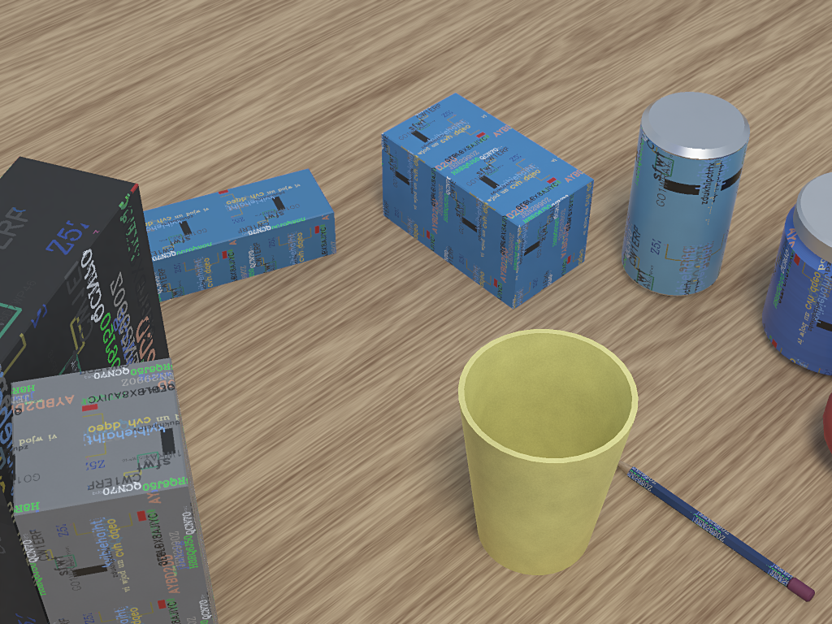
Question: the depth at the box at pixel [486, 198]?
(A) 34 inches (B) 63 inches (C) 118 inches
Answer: A

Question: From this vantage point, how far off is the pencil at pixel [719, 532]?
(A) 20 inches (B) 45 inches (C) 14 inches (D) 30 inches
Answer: D

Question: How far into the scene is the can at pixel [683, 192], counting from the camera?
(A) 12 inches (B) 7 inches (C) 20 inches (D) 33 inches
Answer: D

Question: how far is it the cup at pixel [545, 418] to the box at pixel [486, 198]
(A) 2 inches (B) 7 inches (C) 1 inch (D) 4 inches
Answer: B

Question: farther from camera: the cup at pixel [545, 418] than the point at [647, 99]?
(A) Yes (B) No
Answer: B

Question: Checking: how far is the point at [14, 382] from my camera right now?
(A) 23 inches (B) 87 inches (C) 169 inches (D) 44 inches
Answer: A

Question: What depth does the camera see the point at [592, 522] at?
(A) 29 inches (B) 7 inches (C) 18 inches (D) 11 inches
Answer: A

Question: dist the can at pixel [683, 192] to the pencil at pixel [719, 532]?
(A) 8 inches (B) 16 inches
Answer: A

